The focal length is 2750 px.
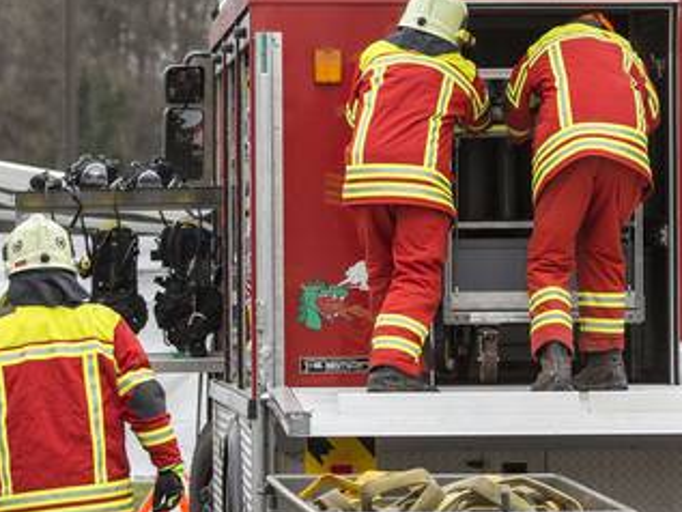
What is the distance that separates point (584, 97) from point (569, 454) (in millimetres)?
1330

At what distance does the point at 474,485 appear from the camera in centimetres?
862

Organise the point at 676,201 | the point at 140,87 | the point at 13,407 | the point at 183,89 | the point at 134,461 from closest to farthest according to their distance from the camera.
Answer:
the point at 13,407 < the point at 676,201 < the point at 183,89 < the point at 134,461 < the point at 140,87

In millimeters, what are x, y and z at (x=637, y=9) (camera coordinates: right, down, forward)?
(1168, -970, 10936)

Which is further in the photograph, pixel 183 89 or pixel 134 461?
pixel 134 461

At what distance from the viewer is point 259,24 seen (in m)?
10.6

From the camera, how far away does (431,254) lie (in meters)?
10.2

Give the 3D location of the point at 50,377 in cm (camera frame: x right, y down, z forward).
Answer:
(-98, 41, 921)

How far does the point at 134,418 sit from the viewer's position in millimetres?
9309

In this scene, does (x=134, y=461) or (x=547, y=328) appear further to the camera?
(x=134, y=461)

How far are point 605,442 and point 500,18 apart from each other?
7.32 feet

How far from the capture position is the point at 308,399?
33.6 feet

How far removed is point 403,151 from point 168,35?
62.4 m

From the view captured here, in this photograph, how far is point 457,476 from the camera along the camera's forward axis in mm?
9302

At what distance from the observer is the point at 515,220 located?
11.8 metres

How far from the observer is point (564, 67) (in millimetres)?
10334

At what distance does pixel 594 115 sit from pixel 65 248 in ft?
6.94

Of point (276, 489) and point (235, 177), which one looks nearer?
point (276, 489)

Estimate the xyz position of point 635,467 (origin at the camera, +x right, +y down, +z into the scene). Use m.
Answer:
(1.10, 0.79, 10.34)

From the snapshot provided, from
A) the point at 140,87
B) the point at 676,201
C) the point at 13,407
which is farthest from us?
the point at 140,87

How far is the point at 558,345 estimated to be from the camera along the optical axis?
10312 millimetres

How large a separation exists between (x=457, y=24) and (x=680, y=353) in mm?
1614

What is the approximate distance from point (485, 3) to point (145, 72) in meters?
61.8
